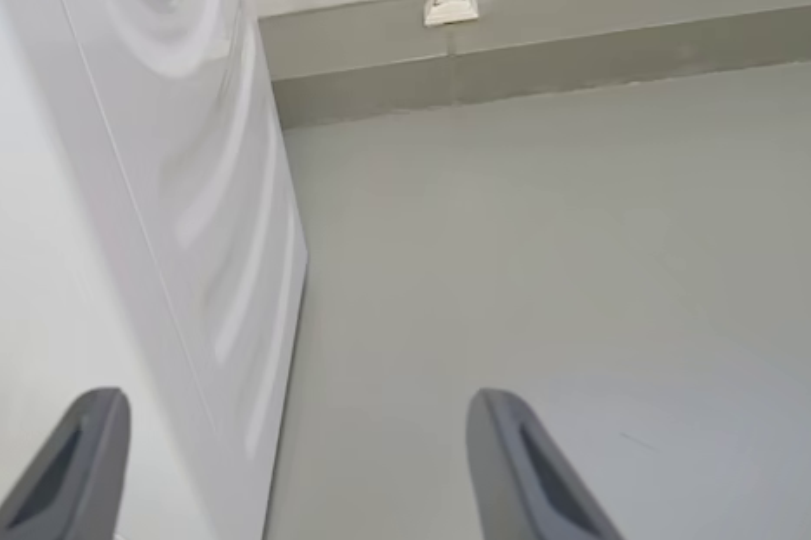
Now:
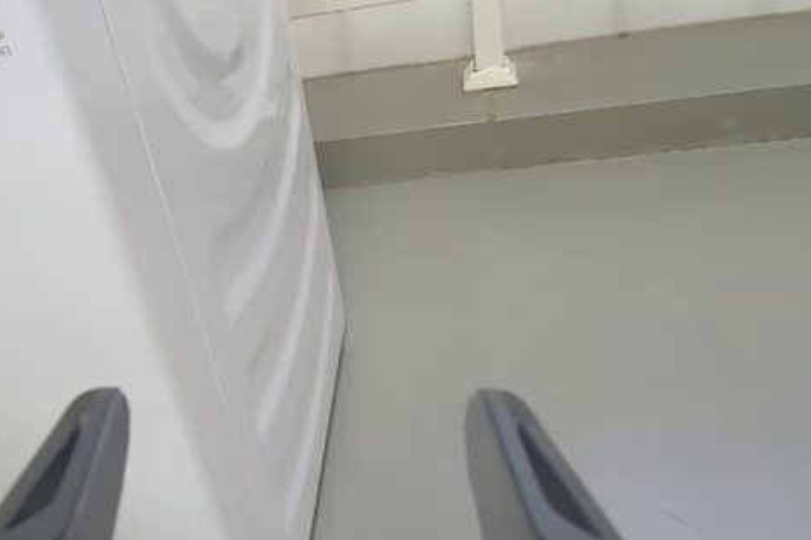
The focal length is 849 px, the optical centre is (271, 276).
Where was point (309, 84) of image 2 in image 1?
[267, 21]
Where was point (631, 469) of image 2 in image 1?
[586, 392]
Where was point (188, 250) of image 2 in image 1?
[136, 177]
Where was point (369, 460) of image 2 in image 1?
[331, 392]
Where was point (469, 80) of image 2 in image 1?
[430, 14]
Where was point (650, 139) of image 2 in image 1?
[610, 72]
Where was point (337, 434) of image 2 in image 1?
[301, 368]
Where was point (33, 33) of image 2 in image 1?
out of view
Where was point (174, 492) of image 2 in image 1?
hidden
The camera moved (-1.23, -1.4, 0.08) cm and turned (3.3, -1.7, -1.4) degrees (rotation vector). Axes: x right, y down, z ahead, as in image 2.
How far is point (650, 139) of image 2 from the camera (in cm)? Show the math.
In image 1: (610, 72)
Lens distortion: small
Corrected for the turn = (610, 72) rotated by (-3.3, 1.7, 1.4) degrees = (640, 129)
Disparity in x = 640 - 650 = -10 px
Pixels from centre = 640 - 271 = 369 px
Depth = (focal length × move right - pixels from centre × move ahead) / disparity = (849 × (-1.23) - 369 × 0.08) / (-10) = (-1044.27 - 29.52) / (-10) = -1073.79 / (-10) = 107.4 cm
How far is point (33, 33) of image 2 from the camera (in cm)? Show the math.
In image 1: out of view, so can't triangulate
Depth by eye ≈ 32.3 cm
